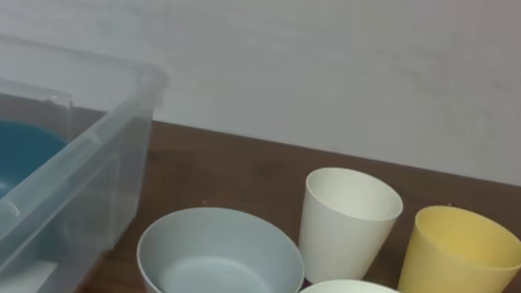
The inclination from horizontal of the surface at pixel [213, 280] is 2°.
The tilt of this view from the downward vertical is 66°.
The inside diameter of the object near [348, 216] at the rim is 7.0 centimeters.
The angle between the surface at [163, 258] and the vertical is 20°.
